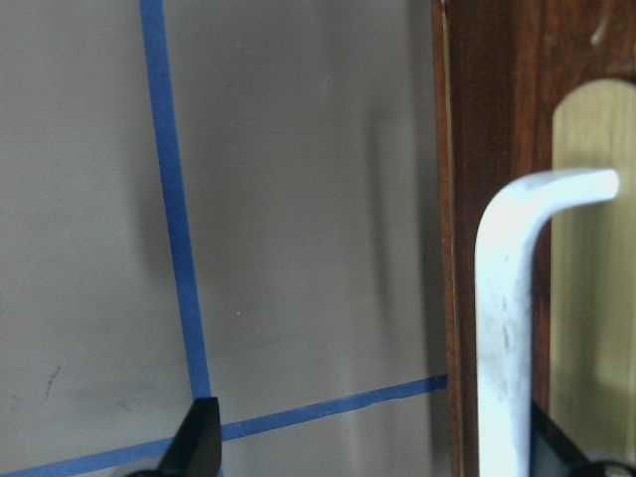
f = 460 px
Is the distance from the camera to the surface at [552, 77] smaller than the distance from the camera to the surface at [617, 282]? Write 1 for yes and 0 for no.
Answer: 0
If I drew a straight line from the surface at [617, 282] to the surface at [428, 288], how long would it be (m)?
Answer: 0.154 m.
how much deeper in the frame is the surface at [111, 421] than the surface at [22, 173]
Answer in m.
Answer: 0.033 m.
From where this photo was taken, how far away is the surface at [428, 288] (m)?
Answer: 0.288 m.
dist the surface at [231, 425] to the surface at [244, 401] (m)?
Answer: 0.016 m.
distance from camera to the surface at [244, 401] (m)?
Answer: 0.264 m.
